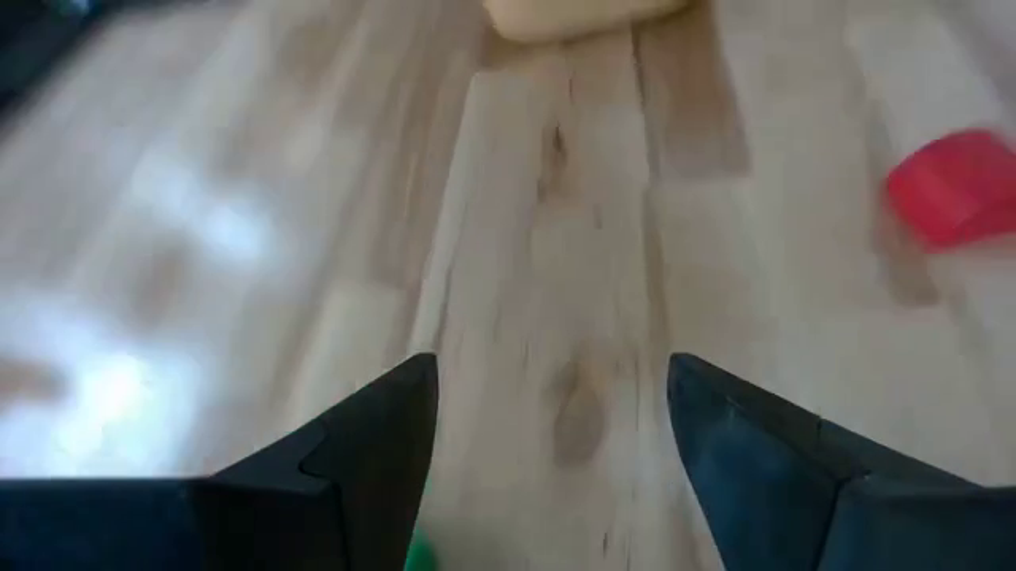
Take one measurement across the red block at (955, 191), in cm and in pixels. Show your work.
Physical size: about 3.4 cm
Edge pixels: (942, 138), (967, 241)
Apparent size = sqrt((967 - 942)^2 + (241 - 138)^2) = 106 px
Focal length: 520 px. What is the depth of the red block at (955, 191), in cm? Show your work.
Distance = focal length * physical size / apparent size = 520 * 3.4 / 106 = 16.7 cm
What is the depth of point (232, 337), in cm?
20.6
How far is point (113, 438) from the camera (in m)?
0.19
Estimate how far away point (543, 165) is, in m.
0.22
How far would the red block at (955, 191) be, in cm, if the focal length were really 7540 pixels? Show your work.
Distance = focal length * physical size / apparent size = 7540 * 3.4 / 106 = 241.8 cm
